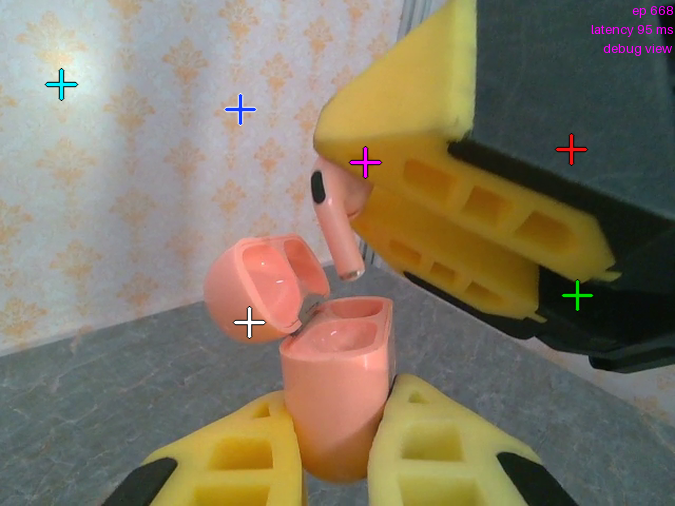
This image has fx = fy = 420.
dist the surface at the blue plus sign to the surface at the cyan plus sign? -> 8.9 inches
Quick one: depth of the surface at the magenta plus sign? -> 3.4 inches
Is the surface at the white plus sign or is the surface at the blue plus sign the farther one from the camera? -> the surface at the blue plus sign
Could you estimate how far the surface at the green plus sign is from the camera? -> 3.9 inches
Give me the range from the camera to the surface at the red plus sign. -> 2.4 inches
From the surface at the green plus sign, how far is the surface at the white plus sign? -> 3.1 inches
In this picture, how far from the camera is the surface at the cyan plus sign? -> 17.4 inches
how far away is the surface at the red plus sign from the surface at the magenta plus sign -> 1.5 inches
